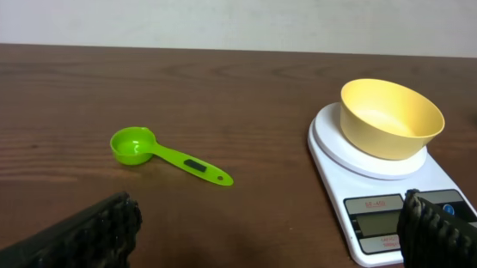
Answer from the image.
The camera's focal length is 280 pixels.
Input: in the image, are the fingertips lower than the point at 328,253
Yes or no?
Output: no
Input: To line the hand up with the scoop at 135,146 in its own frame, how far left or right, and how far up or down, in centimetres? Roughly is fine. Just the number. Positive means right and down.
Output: (-16, 10)
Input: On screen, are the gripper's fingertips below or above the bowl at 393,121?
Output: below
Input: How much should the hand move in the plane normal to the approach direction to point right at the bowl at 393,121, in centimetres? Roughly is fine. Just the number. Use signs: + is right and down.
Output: (16, 10)
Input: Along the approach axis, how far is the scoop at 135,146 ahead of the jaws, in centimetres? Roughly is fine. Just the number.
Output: 20
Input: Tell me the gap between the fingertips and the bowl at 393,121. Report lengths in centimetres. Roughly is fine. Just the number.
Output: 32
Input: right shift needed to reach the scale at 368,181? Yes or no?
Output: yes
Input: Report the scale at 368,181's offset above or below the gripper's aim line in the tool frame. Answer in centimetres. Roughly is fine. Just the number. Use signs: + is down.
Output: 13
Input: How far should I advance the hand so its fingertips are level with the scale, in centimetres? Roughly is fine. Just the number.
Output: 17
